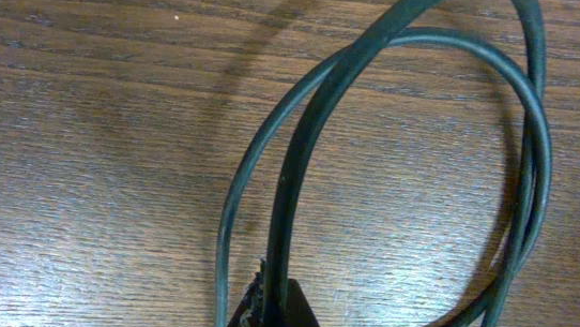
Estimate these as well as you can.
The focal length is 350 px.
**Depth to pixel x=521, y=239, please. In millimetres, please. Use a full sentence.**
From where the picture was taken, pixel x=521, y=239 is about 119 millimeters away.

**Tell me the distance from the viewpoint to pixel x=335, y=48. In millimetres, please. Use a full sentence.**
The photo places pixel x=335, y=48 at a depth of 107 millimeters.

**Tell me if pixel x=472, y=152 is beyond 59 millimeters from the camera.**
Yes.

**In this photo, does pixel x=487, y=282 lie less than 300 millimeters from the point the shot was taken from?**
Yes.

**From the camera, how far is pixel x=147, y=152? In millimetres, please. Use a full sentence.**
Pixel x=147, y=152 sits 110 millimeters from the camera.

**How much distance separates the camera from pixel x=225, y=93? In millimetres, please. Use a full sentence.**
Along the camera's viewing axis, pixel x=225, y=93 is 108 millimeters out.

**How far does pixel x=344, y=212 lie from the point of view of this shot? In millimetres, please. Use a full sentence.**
By my estimate, pixel x=344, y=212 is 116 millimeters from the camera.

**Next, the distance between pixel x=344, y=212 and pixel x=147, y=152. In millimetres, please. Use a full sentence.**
A string stretched from pixel x=344, y=212 to pixel x=147, y=152 would measure 67 millimeters.

